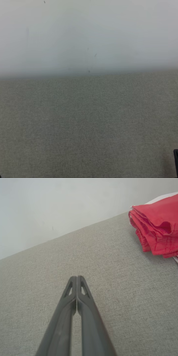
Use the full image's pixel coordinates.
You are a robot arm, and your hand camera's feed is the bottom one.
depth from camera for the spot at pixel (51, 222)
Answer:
Around 59.3 cm.
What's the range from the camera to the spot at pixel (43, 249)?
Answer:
39.5 cm from the camera.
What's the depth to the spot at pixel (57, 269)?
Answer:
26.6 cm or so.
